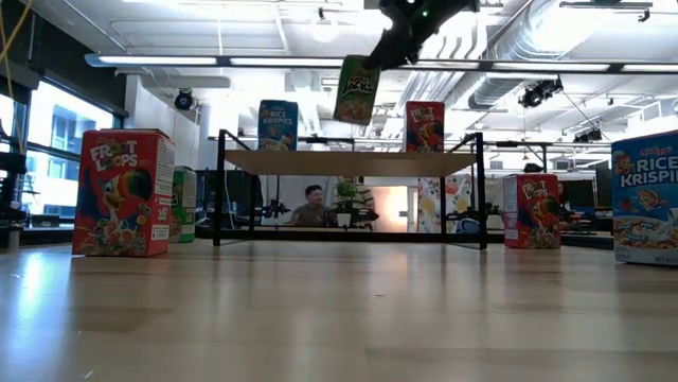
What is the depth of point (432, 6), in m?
0.595
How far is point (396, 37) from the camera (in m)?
0.594
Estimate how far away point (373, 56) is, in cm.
63.3
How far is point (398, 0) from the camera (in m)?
0.603
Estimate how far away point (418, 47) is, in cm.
64.6
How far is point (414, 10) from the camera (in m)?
0.610
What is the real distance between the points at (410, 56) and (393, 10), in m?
0.183
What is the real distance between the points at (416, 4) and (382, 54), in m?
0.102
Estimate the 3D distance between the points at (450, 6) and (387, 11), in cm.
12.4
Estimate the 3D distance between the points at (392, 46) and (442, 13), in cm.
9.9
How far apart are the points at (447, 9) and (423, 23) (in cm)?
4.6
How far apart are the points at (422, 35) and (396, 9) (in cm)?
8.7
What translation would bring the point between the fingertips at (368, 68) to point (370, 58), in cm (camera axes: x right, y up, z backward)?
0.2, 0.8, 2.8
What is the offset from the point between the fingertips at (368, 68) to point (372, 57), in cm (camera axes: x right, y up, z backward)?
0.5, 0.9, 3.1
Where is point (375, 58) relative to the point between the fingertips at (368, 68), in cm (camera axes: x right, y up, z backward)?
1.1, 0.6, 3.3
